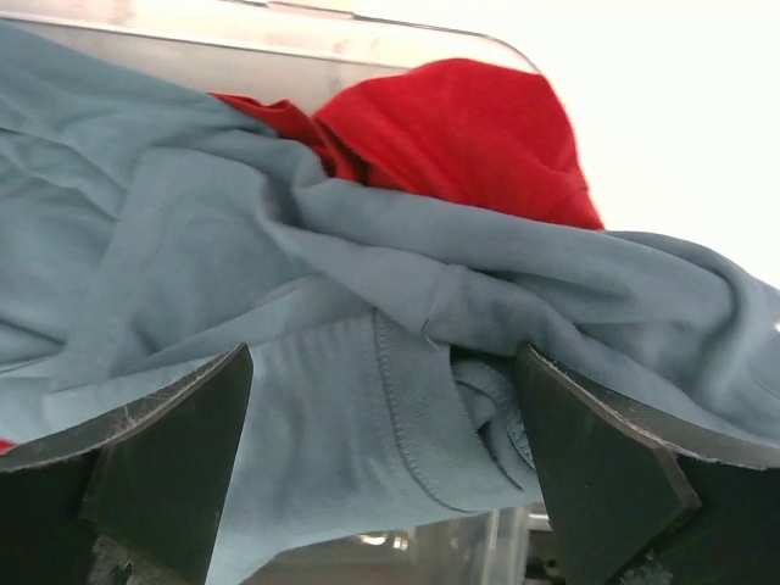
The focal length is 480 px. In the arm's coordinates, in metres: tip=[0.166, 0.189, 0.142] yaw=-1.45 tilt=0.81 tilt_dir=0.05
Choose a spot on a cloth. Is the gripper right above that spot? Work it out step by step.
Cloth: at (402, 133)
Where the gripper would land: (381, 360)
Gap right in the picture ≈ 0.009 m
Gap up in the picture ≈ 0.074 m
Picture right, in the arm's axes = (cos(yaw), sin(yaw)) = (cos(-1.45), sin(-1.45)) = (0.121, -0.993)
Picture up, in the arm's axes = (-sin(yaw), cos(yaw)) = (0.993, 0.121)
Move = gap right × picture right + gap up × picture up = 0.009 × (0.121, -0.993) + 0.074 × (0.993, 0.121) = (0.075, 0.000) m
New position = tip + move = (0.166, 0.189) + (0.075, 0.000) = (0.241, 0.189) m
Length of the move = √(0.075² + 0.000²) = 0.075 m
Lined up (within 0.02 m)? 0.075 ≥ 0.02, so no
